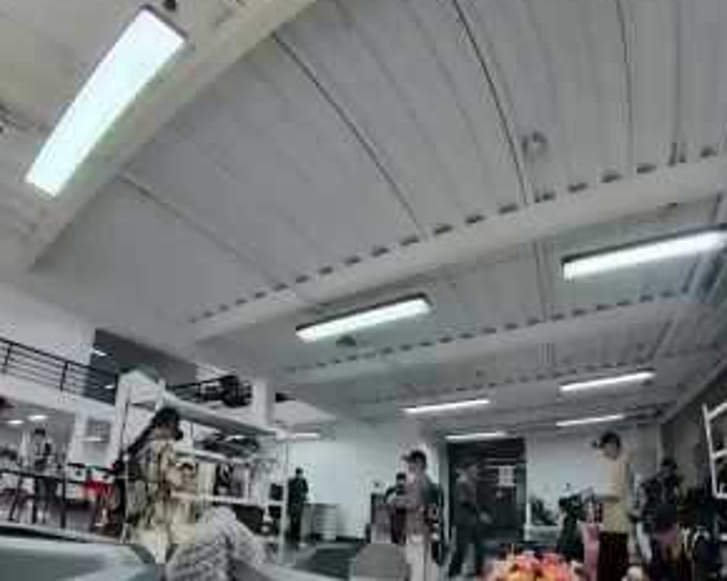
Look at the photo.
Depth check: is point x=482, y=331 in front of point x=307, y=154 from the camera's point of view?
No

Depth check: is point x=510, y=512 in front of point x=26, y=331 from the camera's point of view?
No

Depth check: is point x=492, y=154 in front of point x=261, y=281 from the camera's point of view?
Yes

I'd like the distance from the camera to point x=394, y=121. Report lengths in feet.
Approx. 7 feet

